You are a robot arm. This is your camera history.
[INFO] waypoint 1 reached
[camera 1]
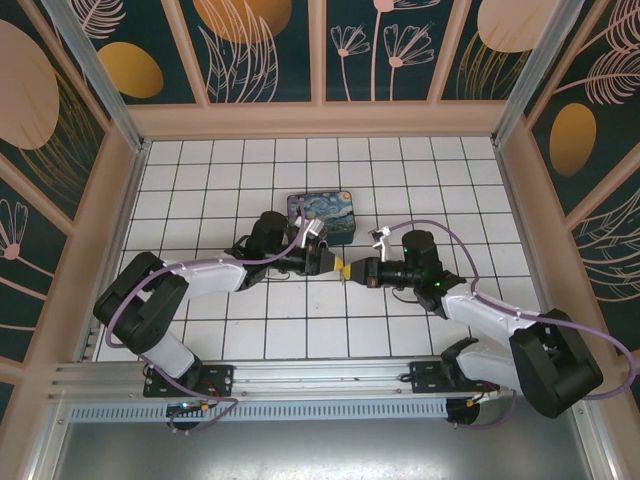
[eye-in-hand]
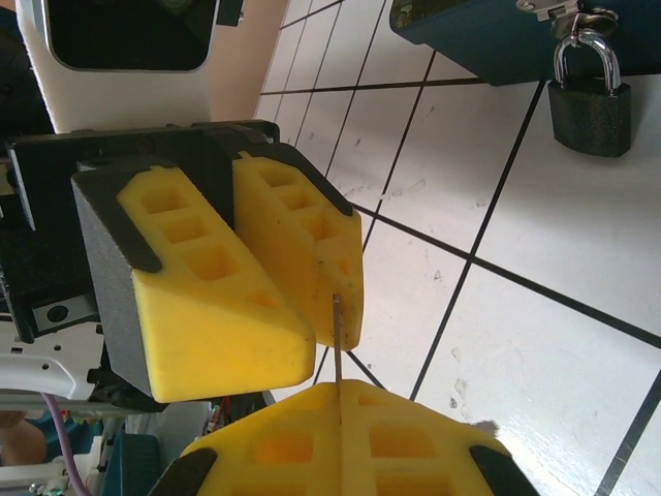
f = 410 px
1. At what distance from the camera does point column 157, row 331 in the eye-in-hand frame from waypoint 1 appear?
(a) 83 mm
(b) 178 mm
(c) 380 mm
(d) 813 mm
a
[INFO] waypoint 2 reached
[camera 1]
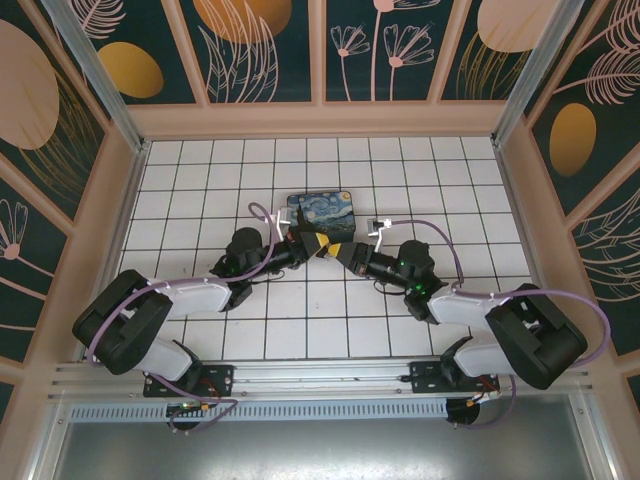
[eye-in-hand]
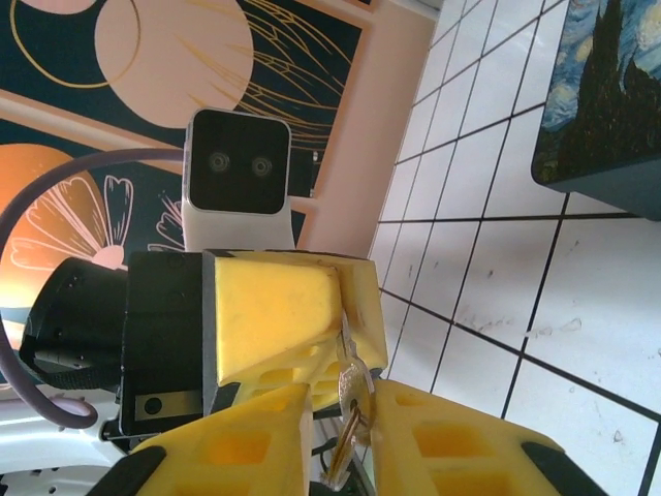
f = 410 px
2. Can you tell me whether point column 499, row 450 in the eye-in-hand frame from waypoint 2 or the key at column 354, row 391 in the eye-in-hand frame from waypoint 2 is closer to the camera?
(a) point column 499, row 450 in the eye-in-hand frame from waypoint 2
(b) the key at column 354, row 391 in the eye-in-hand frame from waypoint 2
a
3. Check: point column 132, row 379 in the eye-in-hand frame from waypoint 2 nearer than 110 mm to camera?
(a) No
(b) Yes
a
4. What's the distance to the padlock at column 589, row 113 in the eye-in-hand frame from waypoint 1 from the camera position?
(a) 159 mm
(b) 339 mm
a
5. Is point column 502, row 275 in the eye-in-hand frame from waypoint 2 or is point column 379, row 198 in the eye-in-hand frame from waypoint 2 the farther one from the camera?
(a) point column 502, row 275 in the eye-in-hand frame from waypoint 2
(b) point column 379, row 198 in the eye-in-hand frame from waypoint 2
b
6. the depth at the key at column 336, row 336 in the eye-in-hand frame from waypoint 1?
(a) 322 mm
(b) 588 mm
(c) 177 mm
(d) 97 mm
d
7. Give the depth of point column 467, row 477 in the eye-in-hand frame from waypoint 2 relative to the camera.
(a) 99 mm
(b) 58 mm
b
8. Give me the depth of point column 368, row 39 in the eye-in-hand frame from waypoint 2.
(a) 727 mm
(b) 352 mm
a
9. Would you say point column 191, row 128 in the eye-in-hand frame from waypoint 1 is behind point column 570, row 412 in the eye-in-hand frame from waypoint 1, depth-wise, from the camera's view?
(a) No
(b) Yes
a
